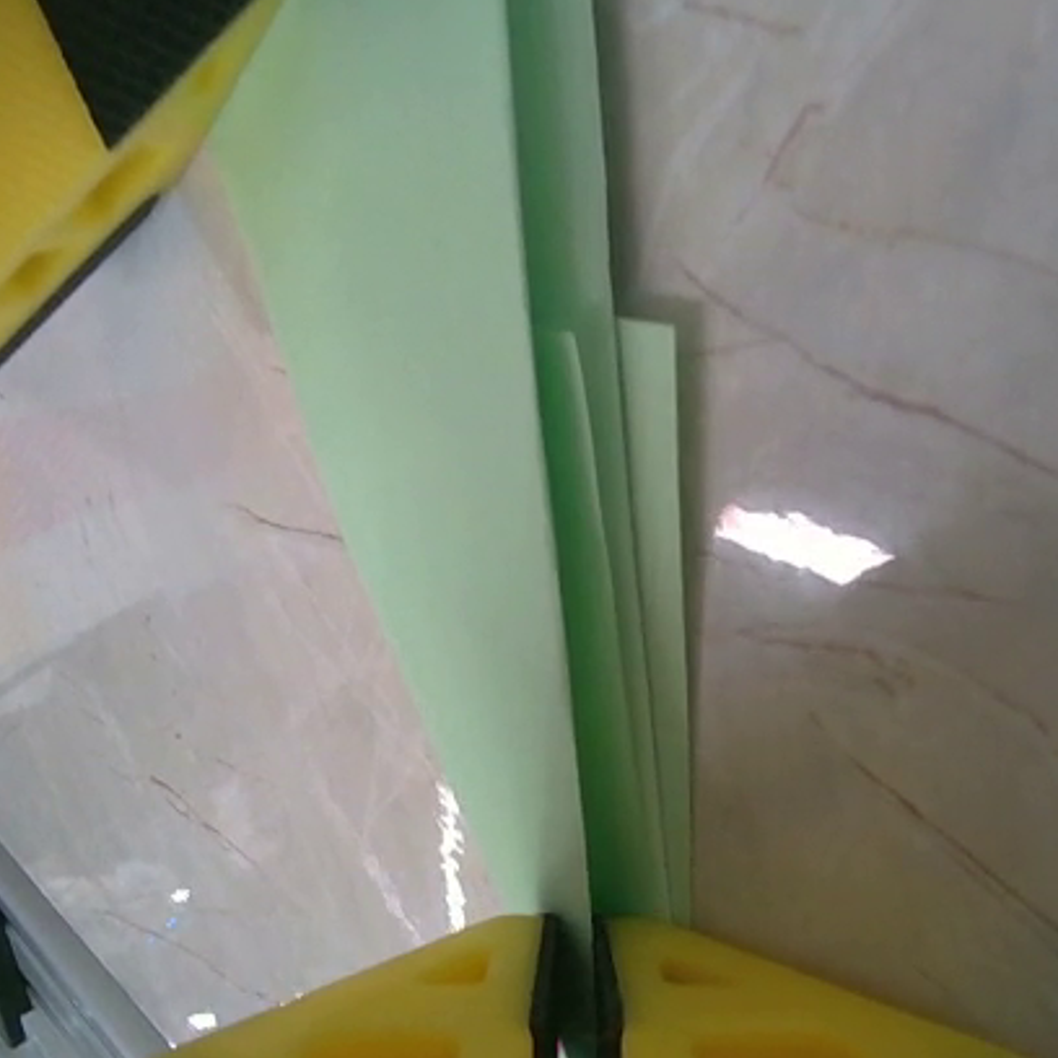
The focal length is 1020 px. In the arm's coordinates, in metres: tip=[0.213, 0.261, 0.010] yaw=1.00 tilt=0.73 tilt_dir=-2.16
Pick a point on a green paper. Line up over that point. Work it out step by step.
Green paper: pixel (649, 346)
Spot straight below the gripper: (574, 968)
Error right in the image: about 0.005 m
Error up in the image: about 0.057 m
Image right, in the arm's axes = (cos(yaw), sin(yaw)) = (cos(1.00), sin(1.00)) = (0.540, 0.841)
Image up, in the arm's axes = (-sin(yaw), cos(yaw)) = (-0.841, 0.540)
Move = error right * image right + error up * image up = 0.005 * (0.540, 0.841) + 0.057 * (-0.841, 0.540) = (-0.045, 0.035) m
Goal = tip + move = (0.213, 0.261) + (-0.045, 0.035) = (0.168, 0.296) m
Length of the move = sqrt((-0.045)^2 + 0.035^2) = 0.057 m
Lined up to begin with (within 0.02 m)? 0.057 >= 0.02, so no
